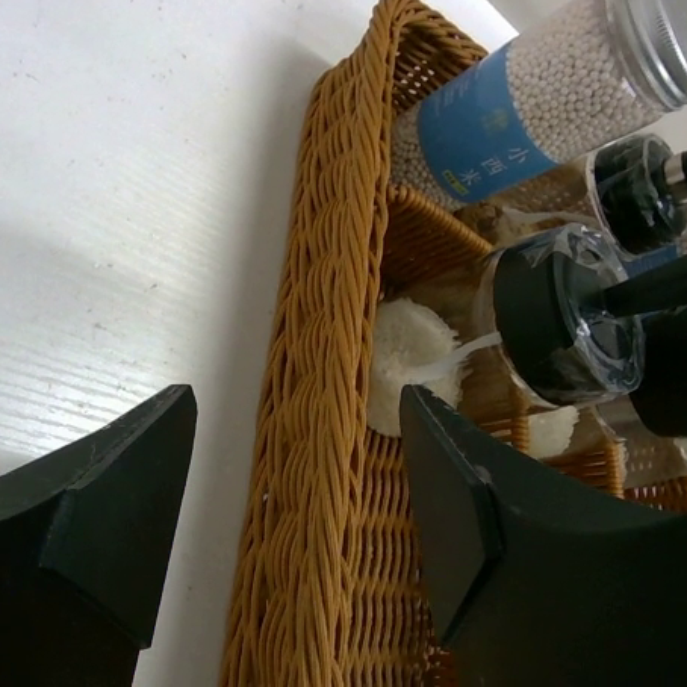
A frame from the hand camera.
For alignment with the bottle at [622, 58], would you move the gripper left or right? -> Should be right.
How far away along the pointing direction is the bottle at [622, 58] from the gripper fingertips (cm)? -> The bottle at [622, 58] is 13.1 centimetres ahead.
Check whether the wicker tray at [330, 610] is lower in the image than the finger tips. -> Yes.
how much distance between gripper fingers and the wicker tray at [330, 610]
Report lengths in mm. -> It measures 68 millimetres.
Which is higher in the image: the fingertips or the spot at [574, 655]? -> In the image, the fingertips appear higher than the spot at [574, 655].
